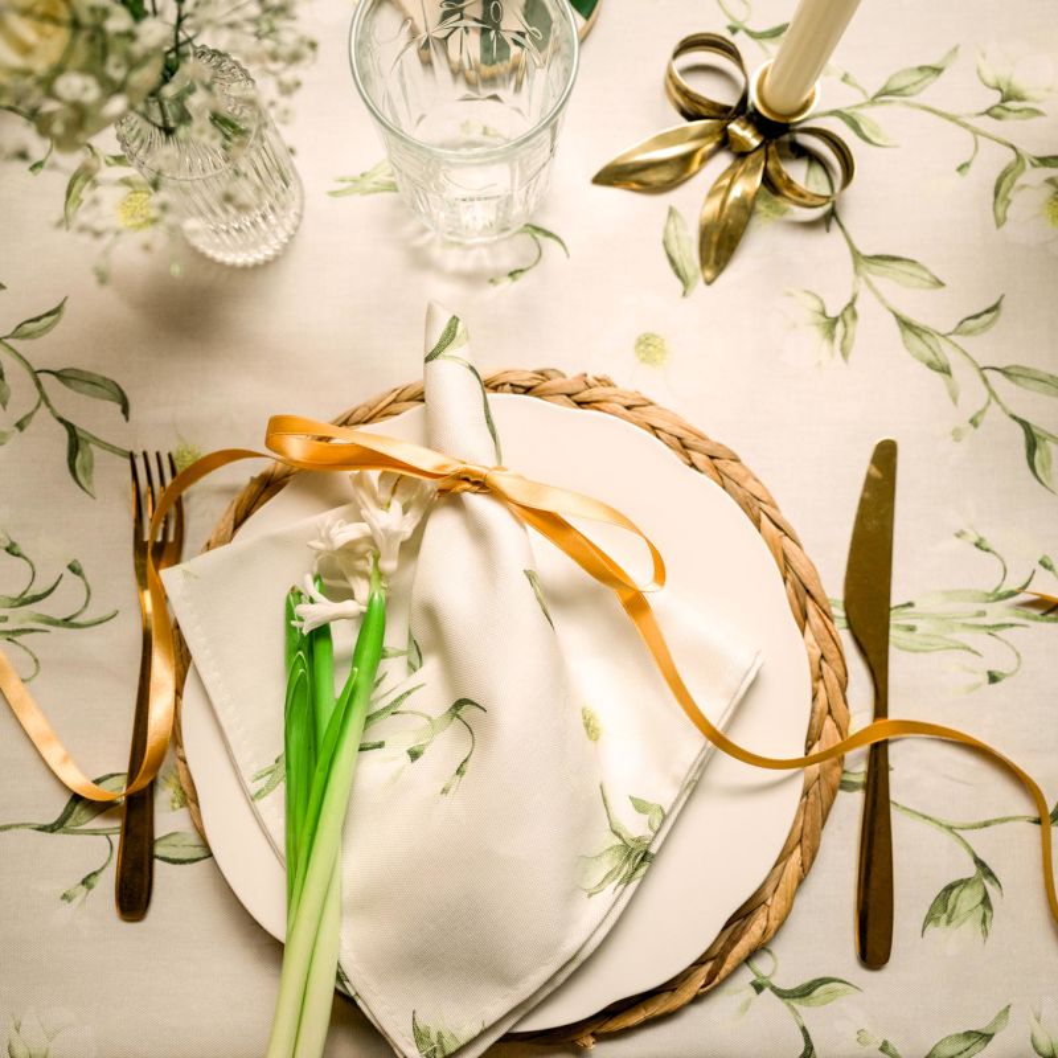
How much is the distance from the white ceramic plate at (728,787) to the gold fork at (142,802)?
Answer: 0.263m.
What is the longest dimension of the gold knife?
Answer: 0.237m.
How much is the width of the woven rattan placemat?
Answer: 0.298m.
Judging by the image, how wide do you think the white ceramic plate is?
Answer: 0.273m.
Could you tell me how long the gold fork is in the real world?
Answer: 0.212m.
